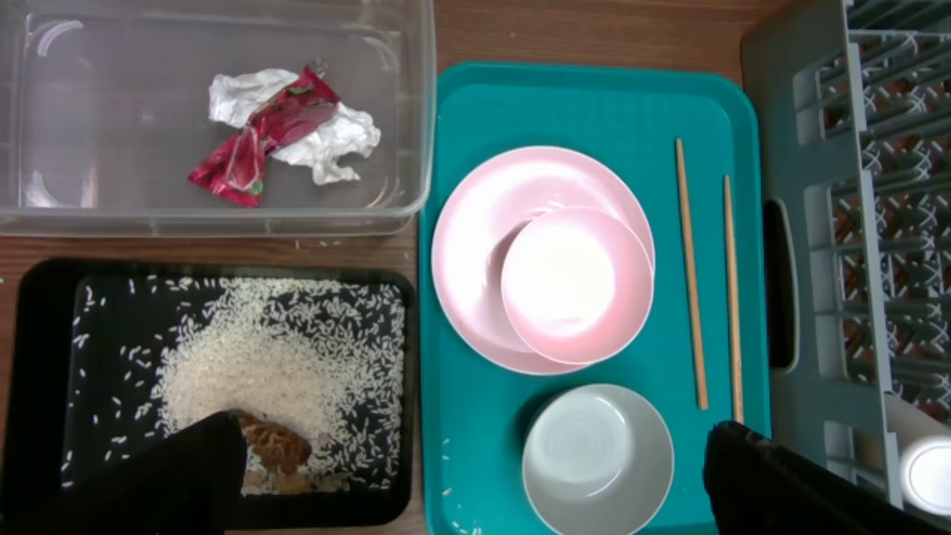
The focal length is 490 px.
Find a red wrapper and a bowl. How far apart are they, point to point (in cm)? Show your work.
Red wrapper: pixel (299, 109), depth ≈ 32.5 cm
Bowl: pixel (599, 446), depth ≈ 40.8 cm
Gap in the image plane ≈ 34.2 cm
Depth gap = 40.8 − 32.5 = 8.3 cm
Straight-line distance = √(gap in the image plane² + depth gap²) = √(34.2² + 8.3²) = 35.2 cm
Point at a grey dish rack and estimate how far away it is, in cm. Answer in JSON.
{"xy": [847, 58], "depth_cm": 35.4}
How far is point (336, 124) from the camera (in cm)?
37.5
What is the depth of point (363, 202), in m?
0.393
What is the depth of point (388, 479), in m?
0.384
